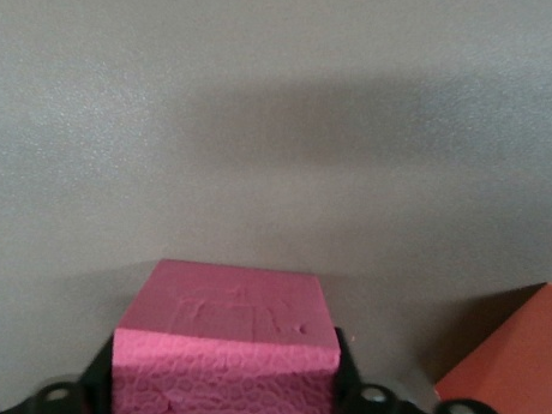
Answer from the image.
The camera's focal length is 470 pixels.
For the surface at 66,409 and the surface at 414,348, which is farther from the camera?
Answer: The surface at 414,348 is the more distant one.
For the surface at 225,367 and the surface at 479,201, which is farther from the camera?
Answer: The surface at 479,201 is the more distant one.
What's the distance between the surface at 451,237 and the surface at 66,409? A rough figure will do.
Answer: I'd say 6 inches.
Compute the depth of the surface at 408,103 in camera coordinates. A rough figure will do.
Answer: Approximately 7 inches.
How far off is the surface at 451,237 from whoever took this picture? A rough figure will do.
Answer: The camera is 7 inches from the surface at 451,237.
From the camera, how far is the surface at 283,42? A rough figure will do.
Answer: The depth is 6 inches.
